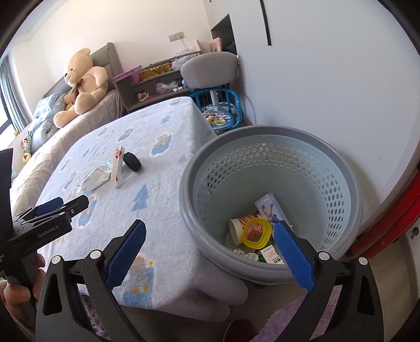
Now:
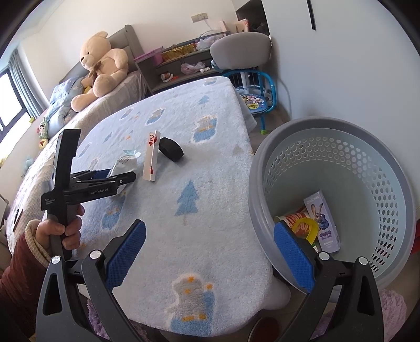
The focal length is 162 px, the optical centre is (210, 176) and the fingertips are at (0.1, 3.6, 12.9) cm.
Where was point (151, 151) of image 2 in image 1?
[117, 163]
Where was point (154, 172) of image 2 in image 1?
[119, 179]
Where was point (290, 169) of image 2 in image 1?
[233, 174]
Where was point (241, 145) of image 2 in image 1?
[186, 155]
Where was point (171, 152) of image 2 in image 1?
[132, 164]
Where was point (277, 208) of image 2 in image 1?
[231, 212]
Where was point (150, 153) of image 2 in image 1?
[115, 165]
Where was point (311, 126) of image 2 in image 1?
[252, 133]
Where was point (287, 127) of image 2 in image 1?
[223, 136]
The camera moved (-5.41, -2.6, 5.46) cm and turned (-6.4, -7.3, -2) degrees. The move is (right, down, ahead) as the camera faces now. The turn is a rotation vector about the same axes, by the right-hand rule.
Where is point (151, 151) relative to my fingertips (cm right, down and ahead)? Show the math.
In image 1: (117, 163)
Lens distortion: too large to triangulate
Depth ~ 25.2 cm
Right of the camera ~ -9.6 cm
Down from the camera ~ -4.0 cm
From the fingertips = (right, down, depth) - fingertips = (-9.6, -4.0, 25.2) - (0.1, 3.6, 12.9) = (-9.7, -7.6, 12.3) cm
Would closing now pinch that exact spot? no
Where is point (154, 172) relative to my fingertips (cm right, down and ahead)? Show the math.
In image 1: (119, 179)
Lens distortion: significant, but it mostly cancels in the depth
Without the rotation = (119, 179) rotated by (6.4, 7.3, 2) degrees = (144, 159)
Shift in y = 159 - 172 = -13 px
Pixels from centre = 159 - 176 = -17 px
Depth = (focal length * move down - pixels from centre * move ahead) / shift = (162 * (-2.6) - (-17) * 5.46) / (-13) = (-421.2 - (-92.82)) / (-13) = -328.38 / (-13) = 25.3 cm
Right of the camera ~ -9.0 cm
Down from the camera ~ -0.6 cm
From the fingertips = (right, down, depth) - fingertips = (-9.0, -0.6, 25.3) - (0.1, 3.6, 12.9) = (-9.1, -4.2, 12.4) cm
Would closing now pinch that exact spot? no
